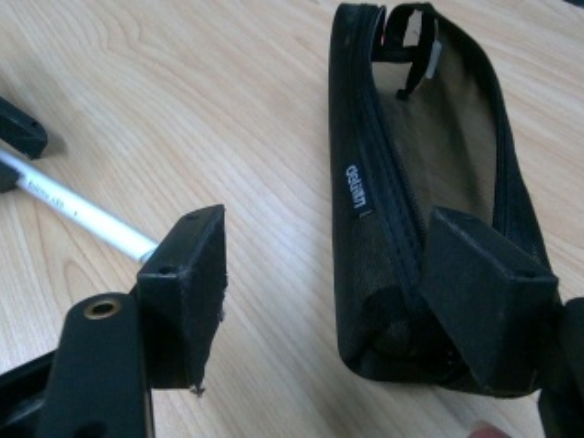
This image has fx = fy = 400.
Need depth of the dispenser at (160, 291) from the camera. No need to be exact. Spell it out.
Not in view
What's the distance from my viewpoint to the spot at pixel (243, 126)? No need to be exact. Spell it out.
Ten inches
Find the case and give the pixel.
(437, 137)
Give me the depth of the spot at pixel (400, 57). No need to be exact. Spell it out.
Ten inches
